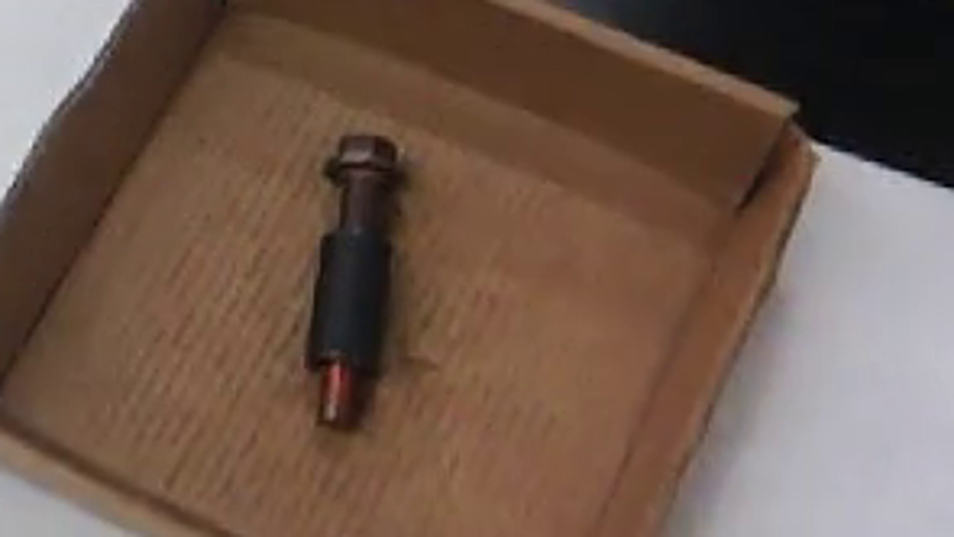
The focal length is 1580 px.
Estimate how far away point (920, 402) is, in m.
0.401
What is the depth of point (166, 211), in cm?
42.9
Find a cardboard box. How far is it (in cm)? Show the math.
Location: (92, 156)
Endpoints: (52, 117), (703, 434)
Size in pixels = √((703 − 52)² + (434 − 117)²) = 724 px
Real size ≈ 17.3 cm
Depth = focal length × real size ÷ size in pixels = 1580 × 17.3 ÷ 724 = 37.8 cm
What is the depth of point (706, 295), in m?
0.411
